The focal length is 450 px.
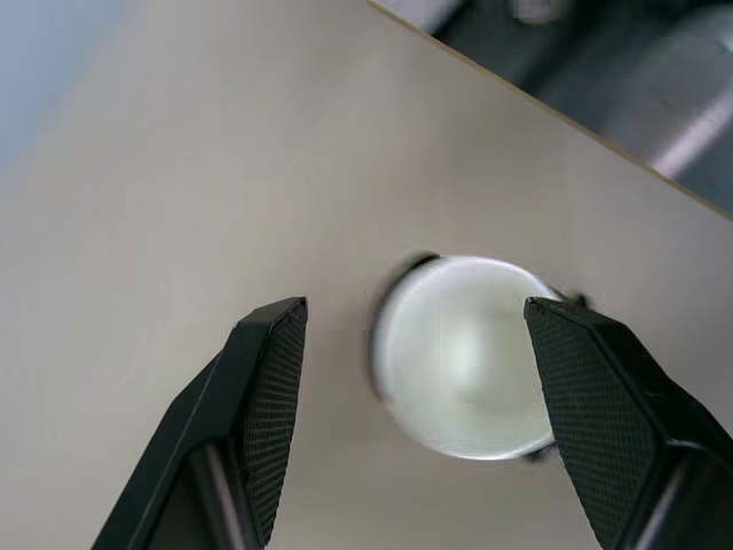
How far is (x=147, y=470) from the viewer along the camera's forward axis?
0.196ft

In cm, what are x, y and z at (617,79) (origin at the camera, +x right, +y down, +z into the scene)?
(50.2, -39.6, 89.6)

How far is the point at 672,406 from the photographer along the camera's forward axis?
0.06 meters

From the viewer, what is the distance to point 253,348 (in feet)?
0.24

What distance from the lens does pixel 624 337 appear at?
7.5cm

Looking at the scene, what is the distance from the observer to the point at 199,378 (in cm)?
7.0

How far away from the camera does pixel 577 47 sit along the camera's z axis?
3.033ft

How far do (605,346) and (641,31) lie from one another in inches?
42.36

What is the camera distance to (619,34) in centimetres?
90.2

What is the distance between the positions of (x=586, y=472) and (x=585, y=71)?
1.04 m

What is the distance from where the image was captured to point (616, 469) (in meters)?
0.07

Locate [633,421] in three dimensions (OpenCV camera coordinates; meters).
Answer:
(0.038, 0.021, 0.064)

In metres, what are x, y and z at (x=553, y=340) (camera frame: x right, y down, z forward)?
(0.038, 0.013, 0.091)

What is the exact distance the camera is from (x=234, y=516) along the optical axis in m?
0.06
